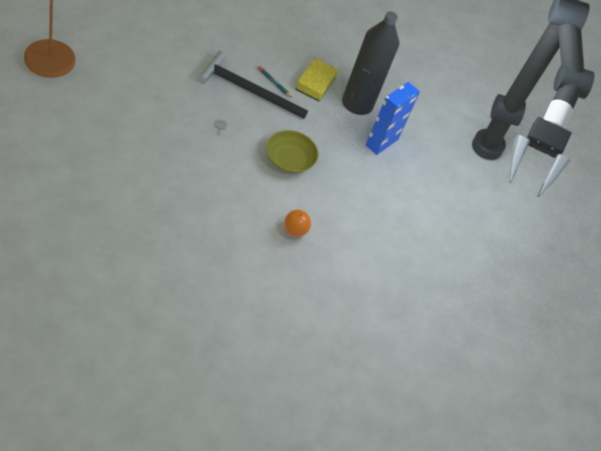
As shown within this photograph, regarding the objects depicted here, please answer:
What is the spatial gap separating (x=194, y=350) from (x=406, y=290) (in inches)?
20.97

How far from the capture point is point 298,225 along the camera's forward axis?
2408 millimetres

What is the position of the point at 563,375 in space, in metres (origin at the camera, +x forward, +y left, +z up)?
(2.387, -0.601, -0.343)

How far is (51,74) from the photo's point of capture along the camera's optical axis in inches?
100.81

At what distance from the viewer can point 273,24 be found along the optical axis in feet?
9.391

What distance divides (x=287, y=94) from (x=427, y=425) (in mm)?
953

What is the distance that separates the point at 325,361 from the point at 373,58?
2.553ft

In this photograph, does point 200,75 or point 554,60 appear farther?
point 554,60

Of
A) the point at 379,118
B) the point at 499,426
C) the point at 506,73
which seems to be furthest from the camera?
the point at 506,73

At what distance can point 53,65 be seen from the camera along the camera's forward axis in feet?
8.449

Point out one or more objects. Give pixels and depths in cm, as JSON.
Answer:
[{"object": "box", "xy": [392, 118], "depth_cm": 255.0}, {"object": "sponge", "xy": [316, 79], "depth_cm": 272.9}]

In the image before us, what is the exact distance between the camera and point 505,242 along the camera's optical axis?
101.78 inches

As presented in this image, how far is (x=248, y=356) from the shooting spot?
223.5 centimetres

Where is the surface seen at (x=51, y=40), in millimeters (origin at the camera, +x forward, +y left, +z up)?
(2547, 608, 452)

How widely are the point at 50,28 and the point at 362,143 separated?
2.695ft

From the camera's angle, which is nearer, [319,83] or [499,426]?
[499,426]

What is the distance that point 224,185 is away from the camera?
249.5 centimetres

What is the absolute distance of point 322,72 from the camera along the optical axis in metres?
2.748
